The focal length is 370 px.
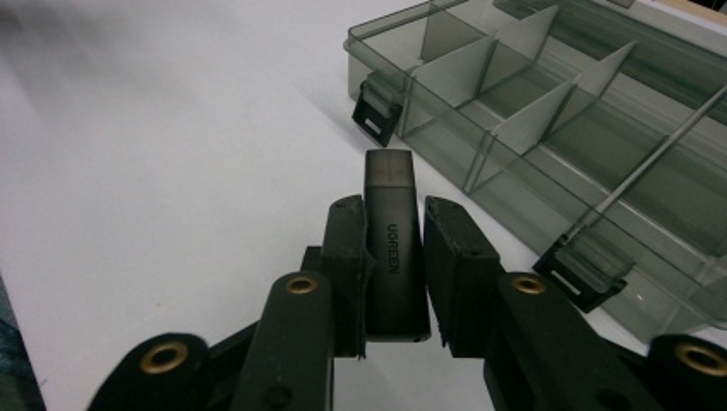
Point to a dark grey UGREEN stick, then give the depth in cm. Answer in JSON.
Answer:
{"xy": [391, 240], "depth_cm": 8.9}

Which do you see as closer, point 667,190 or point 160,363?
point 160,363

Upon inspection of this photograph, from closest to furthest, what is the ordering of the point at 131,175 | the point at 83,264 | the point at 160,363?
the point at 160,363, the point at 83,264, the point at 131,175

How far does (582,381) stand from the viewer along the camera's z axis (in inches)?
1.85

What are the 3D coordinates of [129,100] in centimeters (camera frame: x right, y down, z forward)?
(-13.5, -6.1, 21.4)

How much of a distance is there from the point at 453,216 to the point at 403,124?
0.12 meters

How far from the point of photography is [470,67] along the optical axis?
0.20m

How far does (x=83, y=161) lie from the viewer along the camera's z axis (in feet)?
0.60

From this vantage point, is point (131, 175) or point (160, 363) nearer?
point (160, 363)

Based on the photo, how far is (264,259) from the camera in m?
0.16

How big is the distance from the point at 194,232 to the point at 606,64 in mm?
222

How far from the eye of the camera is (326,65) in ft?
0.81

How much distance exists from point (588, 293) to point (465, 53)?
4.99 inches

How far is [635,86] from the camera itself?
215 millimetres

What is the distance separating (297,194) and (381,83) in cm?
6.8

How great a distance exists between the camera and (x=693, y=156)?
0.15m

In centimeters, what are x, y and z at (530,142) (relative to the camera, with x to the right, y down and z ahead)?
(8.9, -3.3, 19.7)

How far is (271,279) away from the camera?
0.15 m
